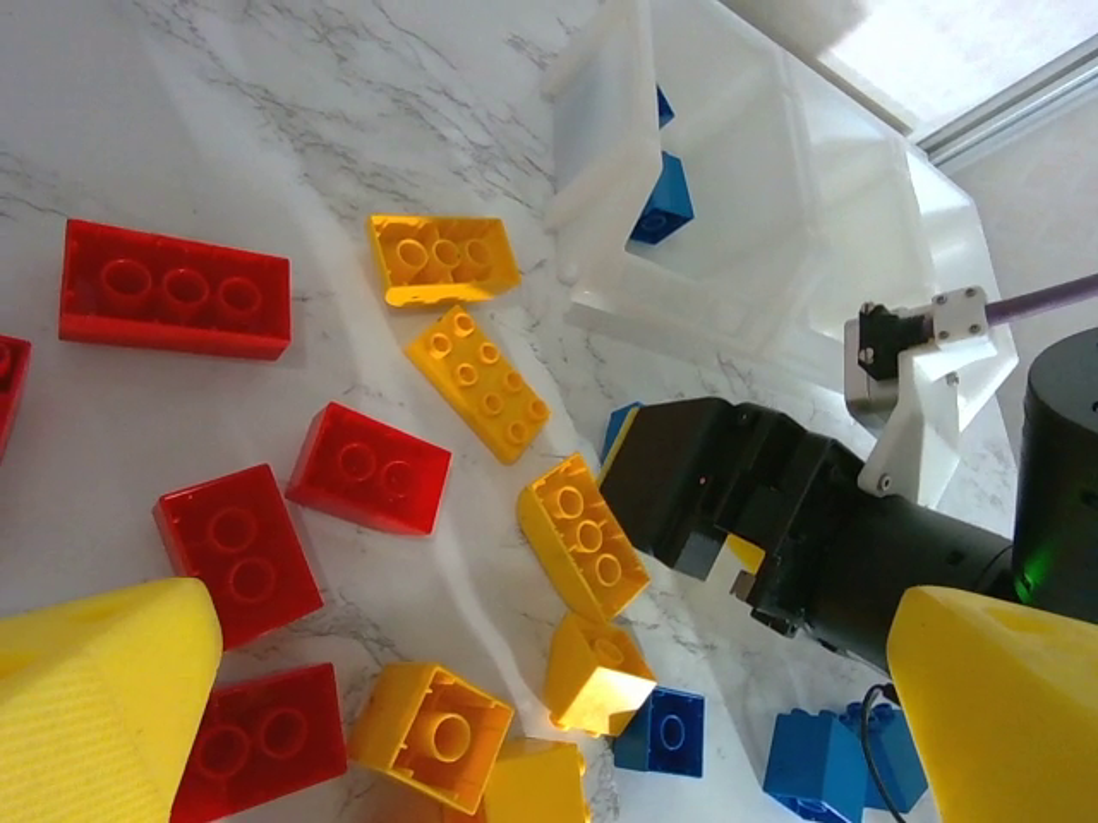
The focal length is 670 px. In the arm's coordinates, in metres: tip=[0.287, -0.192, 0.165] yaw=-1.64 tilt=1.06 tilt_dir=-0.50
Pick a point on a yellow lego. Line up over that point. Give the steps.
Yellow lego: at (464, 364)
Spot straight below the gripper: (259, 651)
Offset right in the image ~ 0.057 m
Offset up in the image ~ 0.112 m
Image right, in the arm's axes = (cos(yaw), sin(yaw)) = (cos(-1.64), sin(-1.64)) = (-0.069, -0.998)
Image up, in the arm's axes = (-sin(yaw), cos(yaw)) = (0.998, -0.069)
Move = offset right * image right + offset up * image up = 0.057 * (-0.069, -0.998) + 0.112 * (0.998, -0.069) = (0.108, -0.065) m
Goal = tip + move = (0.287, -0.192) + (0.108, -0.065) = (0.395, -0.257) m
Length of the move = sqrt(0.108**2 + (-0.065)**2) = 0.126 m
Lined up before moving (within 0.02 m)? 0.126 >= 0.02, so no
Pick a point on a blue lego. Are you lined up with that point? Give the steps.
Blue lego: at (661, 738)
Spot straight below the gripper: (259, 651)
Offset right in the image ~ 0.151 m
Offset up in the image ~ -0.027 m
Image right, in the arm's axes = (cos(yaw), sin(yaw)) = (cos(-1.64), sin(-1.64)) = (-0.069, -0.998)
Image up, in the arm's axes = (-sin(yaw), cos(yaw)) = (0.998, -0.069)
Move = offset right * image right + offset up * image up = 0.151 * (-0.069, -0.998) + (-0.027) * (0.998, -0.069) = (-0.037, -0.149) m
Goal = tip + move = (0.287, -0.192) + (-0.037, -0.149) = (0.250, -0.341) m
Length of the move = sqrt((-0.037)**2 + (-0.149)**2) = 0.154 m
Lined up (within 0.02 m)? 0.154 >= 0.02, so no
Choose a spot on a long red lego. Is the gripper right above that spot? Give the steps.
Long red lego: at (139, 290)
Spot straight below the gripper: (259, 651)
Offset right in the image ~ -0.058 m
Offset up in the image ~ 0.100 m
Image right, in the arm's axes = (cos(yaw), sin(yaw)) = (cos(-1.64), sin(-1.64)) = (-0.069, -0.998)
Image up, in the arm's axes = (-sin(yaw), cos(yaw)) = (0.998, -0.069)
Move = offset right * image right + offset up * image up = -0.058 * (-0.069, -0.998) + 0.100 * (0.998, -0.069) = (0.104, 0.051) m
Goal = tip + move = (0.287, -0.192) + (0.104, 0.051) = (0.391, -0.141) m
Length of the move = sqrt(0.104**2 + 0.051**2) = 0.116 m
Lined up (within 0.02 m)? 0.116 >= 0.02, so no
